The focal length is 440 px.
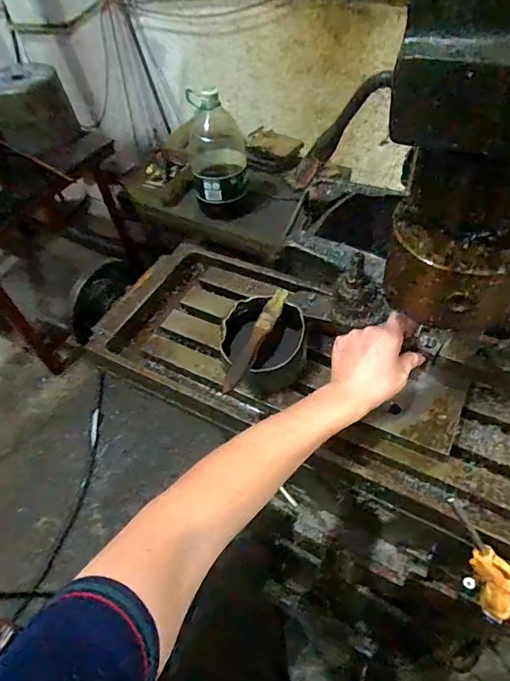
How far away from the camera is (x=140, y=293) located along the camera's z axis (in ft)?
2.235

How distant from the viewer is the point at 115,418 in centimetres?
154.2

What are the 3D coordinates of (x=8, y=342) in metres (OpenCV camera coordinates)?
(-1.131, 0.011, 2.028)

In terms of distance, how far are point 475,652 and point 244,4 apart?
6.945 ft

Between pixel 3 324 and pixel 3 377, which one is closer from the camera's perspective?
pixel 3 377

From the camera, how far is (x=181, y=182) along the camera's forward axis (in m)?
1.675

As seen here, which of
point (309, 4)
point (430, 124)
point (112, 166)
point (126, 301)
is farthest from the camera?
point (112, 166)

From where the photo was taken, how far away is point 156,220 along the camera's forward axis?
1792mm

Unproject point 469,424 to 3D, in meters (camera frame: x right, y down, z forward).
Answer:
(0.239, 0.093, 0.492)

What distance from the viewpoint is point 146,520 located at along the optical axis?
12.17 inches

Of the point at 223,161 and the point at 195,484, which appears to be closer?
the point at 195,484

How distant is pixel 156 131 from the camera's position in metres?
2.183

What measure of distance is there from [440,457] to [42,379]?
1.657m

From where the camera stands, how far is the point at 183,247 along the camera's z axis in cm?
77.6

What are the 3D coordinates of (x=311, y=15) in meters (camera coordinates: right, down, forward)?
(0.182, -1.037, 1.408)

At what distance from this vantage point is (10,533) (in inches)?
56.92

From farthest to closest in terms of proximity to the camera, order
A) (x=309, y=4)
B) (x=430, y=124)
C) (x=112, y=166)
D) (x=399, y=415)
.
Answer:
1. (x=112, y=166)
2. (x=309, y=4)
3. (x=399, y=415)
4. (x=430, y=124)

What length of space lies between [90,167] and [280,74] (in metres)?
0.842

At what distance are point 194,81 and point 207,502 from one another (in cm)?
206.3

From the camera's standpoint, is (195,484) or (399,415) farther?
(399,415)

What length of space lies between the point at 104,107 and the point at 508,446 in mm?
2153

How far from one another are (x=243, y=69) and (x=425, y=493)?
1976mm

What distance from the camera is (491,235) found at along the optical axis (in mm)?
362
